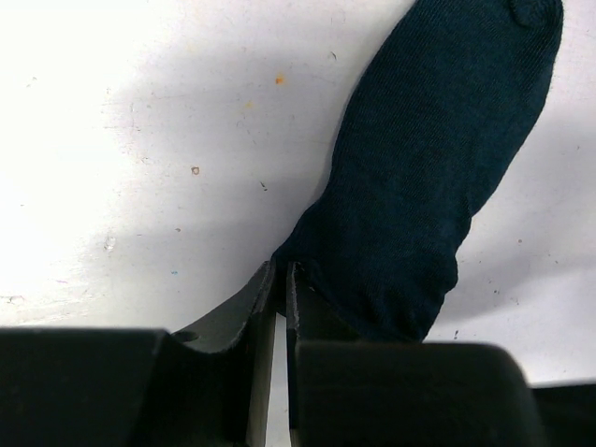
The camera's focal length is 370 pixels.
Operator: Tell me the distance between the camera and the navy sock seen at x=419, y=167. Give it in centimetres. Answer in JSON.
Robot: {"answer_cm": 15.1}
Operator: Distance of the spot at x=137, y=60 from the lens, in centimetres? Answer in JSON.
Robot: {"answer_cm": 11.1}
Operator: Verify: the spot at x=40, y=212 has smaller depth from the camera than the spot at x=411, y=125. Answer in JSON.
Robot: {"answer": true}
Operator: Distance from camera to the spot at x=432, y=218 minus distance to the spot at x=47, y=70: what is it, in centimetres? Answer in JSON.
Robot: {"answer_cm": 5.6}
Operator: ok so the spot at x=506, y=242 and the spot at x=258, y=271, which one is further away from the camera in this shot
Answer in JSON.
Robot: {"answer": "spot at x=506, y=242"}
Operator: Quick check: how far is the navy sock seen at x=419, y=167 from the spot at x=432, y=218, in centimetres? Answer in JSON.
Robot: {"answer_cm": 2.5}
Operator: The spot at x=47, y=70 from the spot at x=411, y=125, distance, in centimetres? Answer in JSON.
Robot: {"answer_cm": 12.3}
